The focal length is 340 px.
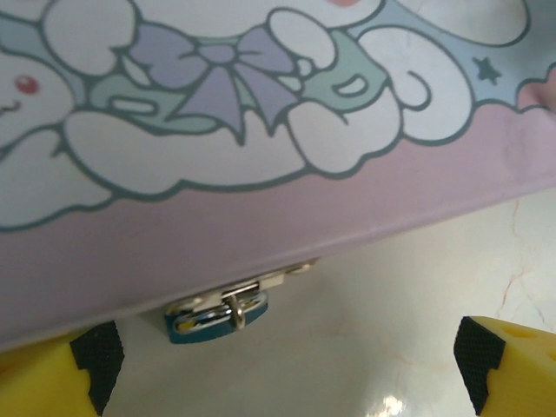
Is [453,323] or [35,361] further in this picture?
[453,323]

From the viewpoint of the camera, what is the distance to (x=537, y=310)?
143 millimetres

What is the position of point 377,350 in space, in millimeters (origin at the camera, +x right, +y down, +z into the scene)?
(34, 50, 118)

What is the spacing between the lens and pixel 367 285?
12.4 cm

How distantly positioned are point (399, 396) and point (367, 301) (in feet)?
0.108

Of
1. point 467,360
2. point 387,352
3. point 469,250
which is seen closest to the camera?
point 467,360

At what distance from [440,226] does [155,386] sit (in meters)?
0.119

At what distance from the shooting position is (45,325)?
2.61 inches

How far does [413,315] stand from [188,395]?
0.268 ft

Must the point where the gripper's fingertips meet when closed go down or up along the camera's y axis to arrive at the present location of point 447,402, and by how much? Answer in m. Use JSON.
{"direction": "down", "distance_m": 0.035}

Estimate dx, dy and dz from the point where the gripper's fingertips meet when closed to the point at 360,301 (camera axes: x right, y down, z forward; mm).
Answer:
(27, -1, 28)

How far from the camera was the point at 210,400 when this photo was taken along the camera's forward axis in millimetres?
99

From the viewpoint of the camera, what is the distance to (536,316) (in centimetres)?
14.2

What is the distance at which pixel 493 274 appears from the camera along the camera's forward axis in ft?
0.465

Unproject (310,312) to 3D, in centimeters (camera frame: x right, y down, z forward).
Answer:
(1.1, 3.5, 11.5)

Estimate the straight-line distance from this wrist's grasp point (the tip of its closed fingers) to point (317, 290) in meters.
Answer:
0.027

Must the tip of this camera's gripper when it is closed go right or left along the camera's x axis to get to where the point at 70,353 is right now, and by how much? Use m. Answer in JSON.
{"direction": "left", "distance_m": 0.048}

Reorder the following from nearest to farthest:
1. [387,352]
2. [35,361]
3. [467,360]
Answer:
1. [35,361]
2. [467,360]
3. [387,352]

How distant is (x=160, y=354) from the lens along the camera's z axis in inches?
3.86

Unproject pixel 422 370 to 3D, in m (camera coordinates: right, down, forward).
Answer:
(0.051, 0.058, 0.120)

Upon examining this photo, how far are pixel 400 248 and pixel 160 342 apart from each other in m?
0.091

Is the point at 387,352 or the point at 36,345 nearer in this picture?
the point at 36,345

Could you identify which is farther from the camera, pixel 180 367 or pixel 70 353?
pixel 180 367

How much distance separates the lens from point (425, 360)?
12.2cm

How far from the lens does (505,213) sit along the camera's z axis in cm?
15.3

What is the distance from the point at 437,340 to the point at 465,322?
4.2 centimetres
